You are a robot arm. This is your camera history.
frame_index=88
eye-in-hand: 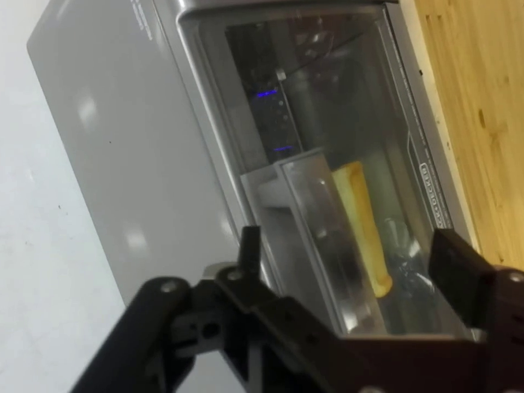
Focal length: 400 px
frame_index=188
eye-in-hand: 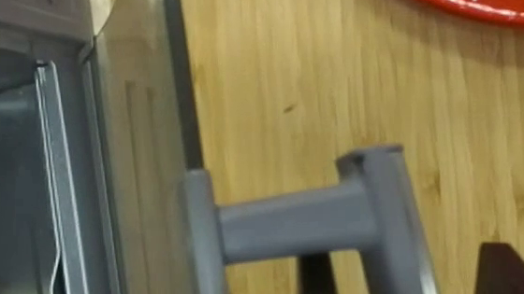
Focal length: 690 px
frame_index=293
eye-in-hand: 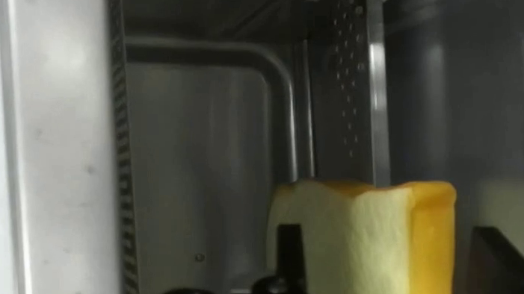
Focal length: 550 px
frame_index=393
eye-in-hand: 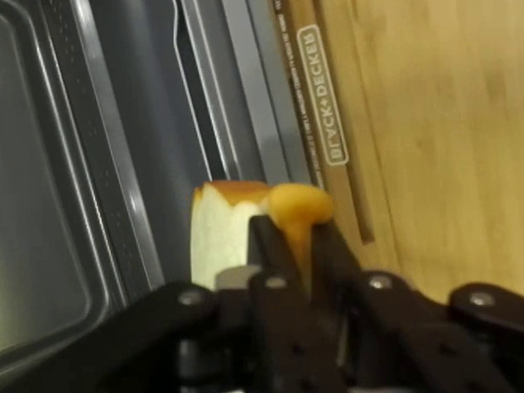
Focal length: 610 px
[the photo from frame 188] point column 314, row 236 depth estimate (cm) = 15.0
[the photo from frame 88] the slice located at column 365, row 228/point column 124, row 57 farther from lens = slice located at column 365, row 228
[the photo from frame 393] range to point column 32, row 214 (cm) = 46.3
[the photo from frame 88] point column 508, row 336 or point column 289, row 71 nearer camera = point column 508, row 336
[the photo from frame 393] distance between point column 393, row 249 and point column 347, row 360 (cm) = 22.2
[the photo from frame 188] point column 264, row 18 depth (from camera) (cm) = 36.4
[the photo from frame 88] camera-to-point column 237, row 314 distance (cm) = 10.7
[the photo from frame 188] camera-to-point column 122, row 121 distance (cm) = 29.8
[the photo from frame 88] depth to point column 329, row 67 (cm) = 35.0
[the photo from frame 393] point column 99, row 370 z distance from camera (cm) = 9.6
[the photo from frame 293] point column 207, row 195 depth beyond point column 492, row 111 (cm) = 14.0
